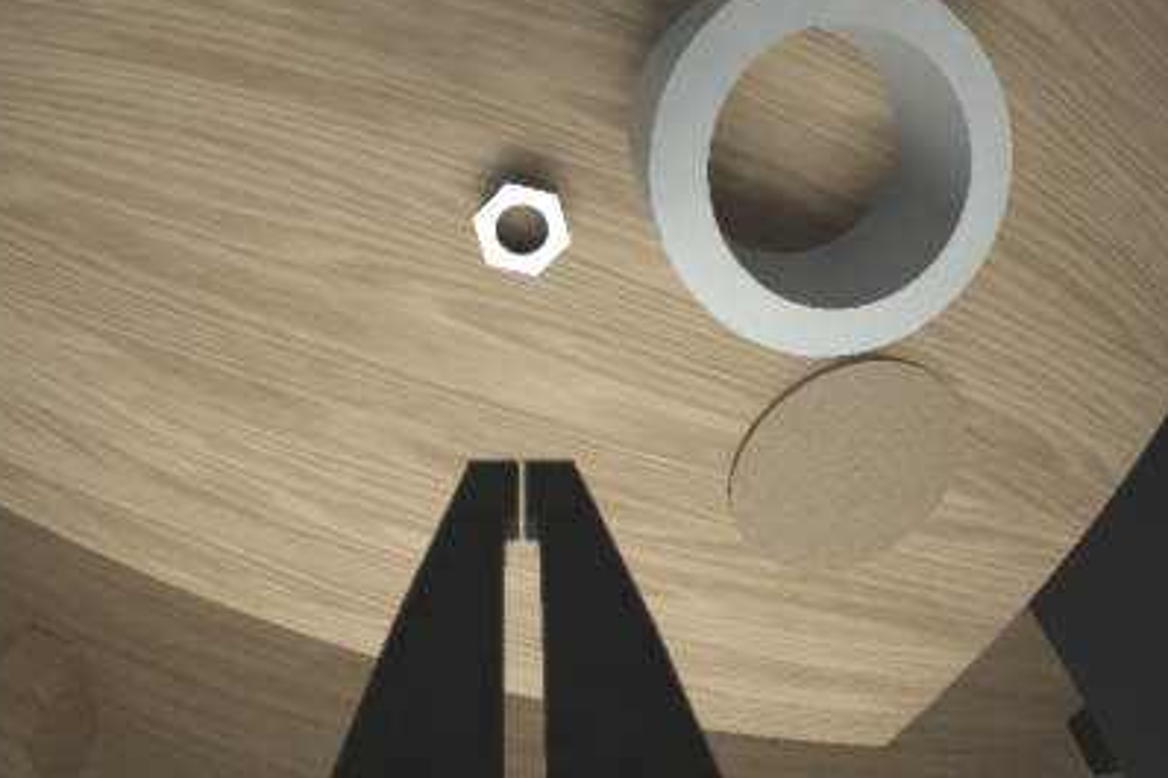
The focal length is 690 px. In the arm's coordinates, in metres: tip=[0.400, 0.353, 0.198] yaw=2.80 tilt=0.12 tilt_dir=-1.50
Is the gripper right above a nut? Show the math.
Nut: pixel (523, 251)
Spot straight below the gripper: (535, 270)
Gap right in the image ~ -0.003 m
Gap up in the image ~ 0.009 m
Image right, in the arm's axes = (cos(yaw), sin(yaw)) = (cos(2.80), sin(2.80)) = (-0.942, 0.335)
Image up, in the arm's axes = (-sin(yaw), cos(yaw)) = (-0.335, -0.942)
Move = gap right * image right + gap up * image up = -0.003 * (-0.942, 0.335) + 0.009 * (-0.335, -0.942) = (0.000, -0.009) m
Goal = tip + move = (0.400, 0.353) + (0.000, -0.009) = (0.400, 0.344) m
Length of the move = sqrt(0.000**2 + (-0.009)**2) = 0.009 m
Lined up (within 0.02 m)? 0.009 < 0.02, so yes
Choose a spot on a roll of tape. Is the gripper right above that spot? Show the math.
Roll of tape: pixel (920, 192)
Spot straight below the gripper: (535, 270)
Gap right in the image ~ 0.117 m
Gap up in the image ~ 0.037 m
Image right, in the arm's axes = (cos(yaw), sin(yaw)) = (cos(2.80), sin(2.80)) = (-0.942, 0.335)
Image up, in the arm's axes = (-sin(yaw), cos(yaw)) = (-0.335, -0.942)
Move = gap right * image right + gap up * image up = 0.117 * (-0.942, 0.335) + 0.037 * (-0.335, -0.942) = (-0.123, 0.004) m
Goal = tip + move = (0.400, 0.353) + (-0.123, 0.004) = (0.277, 0.357) m
Length of the move = sqrt((-0.123)**2 + 0.004**2) = 0.123 m
Lined up (within 0.02 m)? 0.123 >= 0.02, so no
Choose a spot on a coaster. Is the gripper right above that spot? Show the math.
Coaster: pixel (846, 462)
Spot straight below the gripper: (535, 270)
Gap right in the image ~ 0.123 m
Gap up in the image ~ -0.074 m
Image right, in the arm's axes = (cos(yaw), sin(yaw)) = (cos(2.80), sin(2.80)) = (-0.942, 0.335)
Image up, in the arm's axes = (-sin(yaw), cos(yaw)) = (-0.335, -0.942)
Move = gap right * image right + gap up * image up = 0.123 * (-0.942, 0.335) + (-0.074) * (-0.335, -0.942) = (-0.091, 0.111) m
Goal = tip + move = (0.400, 0.353) + (-0.091, 0.111) = (0.309, 0.464) m
Length of the move = sqrt((-0.091)**2 + 0.111**2) = 0.144 m
Lined up (within 0.02 m)? 0.144 >= 0.02, so no
